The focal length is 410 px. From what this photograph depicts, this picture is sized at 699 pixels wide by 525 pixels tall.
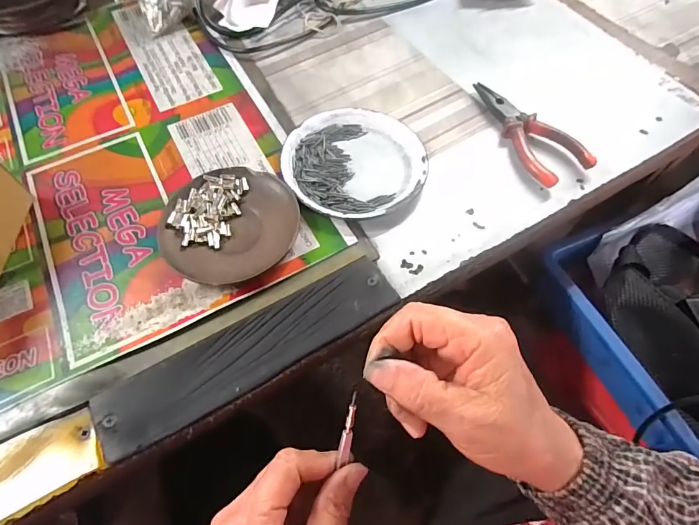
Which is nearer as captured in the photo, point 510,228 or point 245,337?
point 245,337

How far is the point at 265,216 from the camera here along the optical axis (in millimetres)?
355

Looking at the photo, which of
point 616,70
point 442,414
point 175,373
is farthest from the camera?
point 616,70

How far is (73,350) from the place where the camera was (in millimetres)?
303

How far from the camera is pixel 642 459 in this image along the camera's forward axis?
22.5cm

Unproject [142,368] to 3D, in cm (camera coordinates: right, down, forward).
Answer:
(-15.0, 7.7, 29.7)

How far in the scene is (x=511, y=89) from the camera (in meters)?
0.467

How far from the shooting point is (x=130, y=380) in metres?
0.293

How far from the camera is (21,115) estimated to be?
42.5 cm

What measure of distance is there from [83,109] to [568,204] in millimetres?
498

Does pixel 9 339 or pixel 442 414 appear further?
pixel 9 339

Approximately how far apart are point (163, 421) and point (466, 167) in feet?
1.114

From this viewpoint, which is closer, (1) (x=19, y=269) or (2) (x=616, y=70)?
(1) (x=19, y=269)

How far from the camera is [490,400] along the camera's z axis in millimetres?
198

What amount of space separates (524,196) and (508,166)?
0.040m

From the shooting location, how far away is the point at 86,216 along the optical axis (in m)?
0.368

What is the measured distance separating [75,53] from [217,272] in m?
0.359

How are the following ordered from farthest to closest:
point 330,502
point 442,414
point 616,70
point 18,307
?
point 616,70
point 18,307
point 330,502
point 442,414

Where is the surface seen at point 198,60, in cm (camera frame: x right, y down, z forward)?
(-17.3, -23.1, 46.8)

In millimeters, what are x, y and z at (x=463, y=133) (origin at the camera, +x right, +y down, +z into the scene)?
(118, -133, 423)

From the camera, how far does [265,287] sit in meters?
0.331

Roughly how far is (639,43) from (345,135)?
15.83 inches

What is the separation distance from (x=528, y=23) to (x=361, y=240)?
15.32 inches
